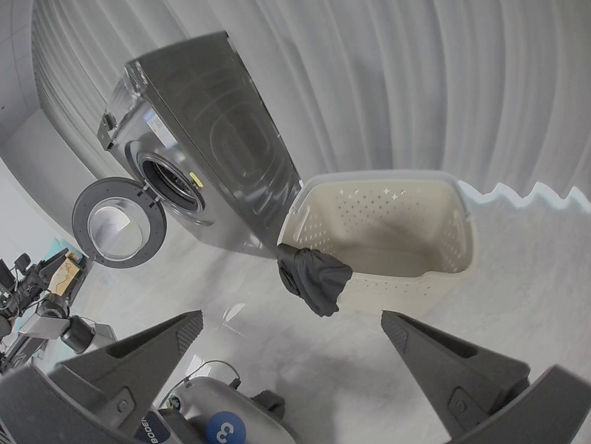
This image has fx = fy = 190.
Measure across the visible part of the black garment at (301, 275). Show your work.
Physical size ≈ 14.9 cm
Edges: (278, 265), (341, 292)
Size in the image = √((341 - 278)² + (292 - 265)²) = 69 px
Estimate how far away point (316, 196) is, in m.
0.54
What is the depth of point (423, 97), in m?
0.46
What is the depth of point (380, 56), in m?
0.41
